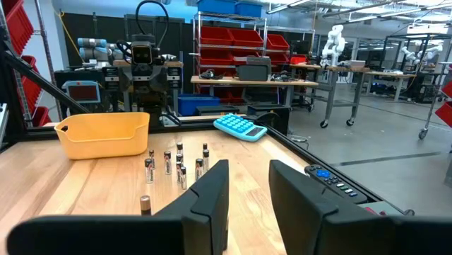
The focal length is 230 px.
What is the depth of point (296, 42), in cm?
393.5
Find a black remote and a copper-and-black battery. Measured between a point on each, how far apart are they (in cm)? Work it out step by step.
Black remote: pixel (323, 176), depth ~ 45.6 cm
Copper-and-black battery: pixel (182, 173), depth ~ 42.0 cm
Gap across the image ~ 27.4 cm
Depth gap = 45.6 - 42.0 = 3.6 cm
Straight-line distance = sqrt(gap across the image**2 + depth gap**2) = sqrt(27.4**2 + 3.6**2) = 27.6 cm
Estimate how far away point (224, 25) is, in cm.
339.3
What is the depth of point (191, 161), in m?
0.545
